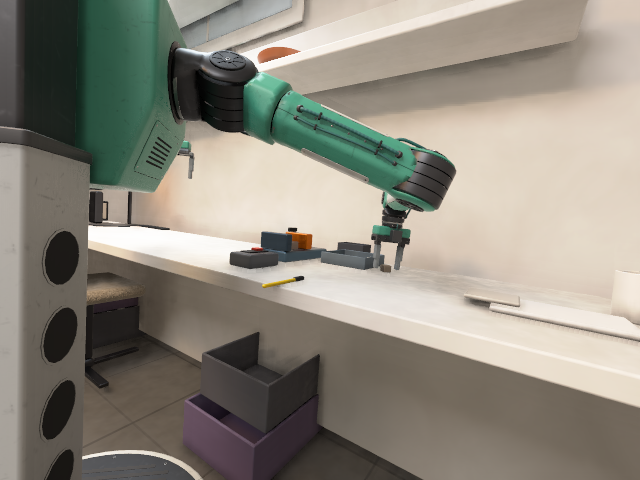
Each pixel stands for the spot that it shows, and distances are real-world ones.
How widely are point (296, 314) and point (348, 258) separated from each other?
0.461 meters

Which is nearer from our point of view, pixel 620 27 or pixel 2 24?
pixel 2 24

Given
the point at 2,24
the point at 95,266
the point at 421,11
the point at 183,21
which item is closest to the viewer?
the point at 2,24

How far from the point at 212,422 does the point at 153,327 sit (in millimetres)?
1158

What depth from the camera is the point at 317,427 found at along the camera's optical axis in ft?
4.182

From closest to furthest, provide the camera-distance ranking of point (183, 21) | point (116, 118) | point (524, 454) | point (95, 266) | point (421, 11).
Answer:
point (116, 118) → point (524, 454) → point (421, 11) → point (183, 21) → point (95, 266)

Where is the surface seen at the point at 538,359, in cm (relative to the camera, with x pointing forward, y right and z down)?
(40.4, 29.5, 16.1)

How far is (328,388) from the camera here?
1229 millimetres

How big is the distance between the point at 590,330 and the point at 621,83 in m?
0.867

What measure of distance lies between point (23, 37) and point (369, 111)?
1.221 m

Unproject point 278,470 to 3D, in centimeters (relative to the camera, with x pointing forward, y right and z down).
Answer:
(106.9, -14.8, 82.3)

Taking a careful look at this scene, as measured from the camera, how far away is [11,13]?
11.83 inches

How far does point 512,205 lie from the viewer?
1055 mm

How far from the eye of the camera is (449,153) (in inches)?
45.87

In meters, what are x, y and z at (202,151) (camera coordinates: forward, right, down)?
(2.006, -0.787, -0.593)

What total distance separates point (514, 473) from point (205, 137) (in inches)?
86.78

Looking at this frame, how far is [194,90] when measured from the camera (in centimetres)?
52.7

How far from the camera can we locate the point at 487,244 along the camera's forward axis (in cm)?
109.9

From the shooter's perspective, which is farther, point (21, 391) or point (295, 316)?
point (295, 316)

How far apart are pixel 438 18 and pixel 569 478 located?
1.337 metres

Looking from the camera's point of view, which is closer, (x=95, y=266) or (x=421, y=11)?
(x=421, y=11)

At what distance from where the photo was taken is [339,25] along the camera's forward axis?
4.364 ft

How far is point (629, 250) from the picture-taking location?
896 mm
